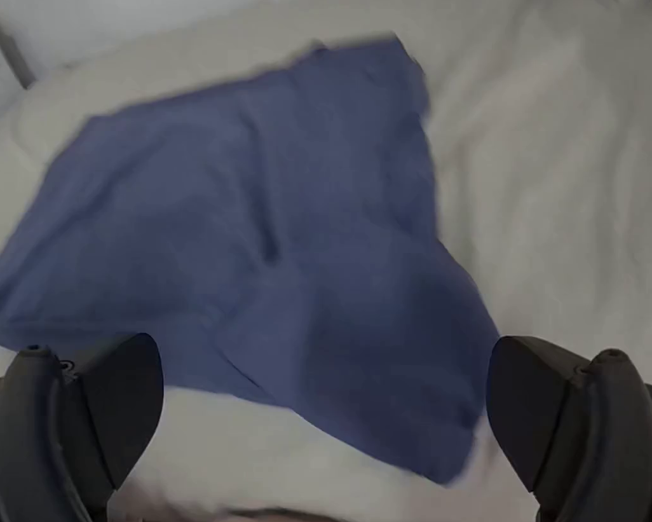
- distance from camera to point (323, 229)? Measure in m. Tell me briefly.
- Point (323, 229) lies at roughly 0.319 m from the camera.
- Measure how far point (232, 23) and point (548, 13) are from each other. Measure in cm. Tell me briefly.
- A string stretched from point (232, 23) to point (548, 13) would measure 74.2 cm.
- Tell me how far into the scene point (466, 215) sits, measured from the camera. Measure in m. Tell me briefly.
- The camera is separated from point (466, 215) by 0.303 m.
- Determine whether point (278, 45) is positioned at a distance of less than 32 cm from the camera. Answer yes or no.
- No.
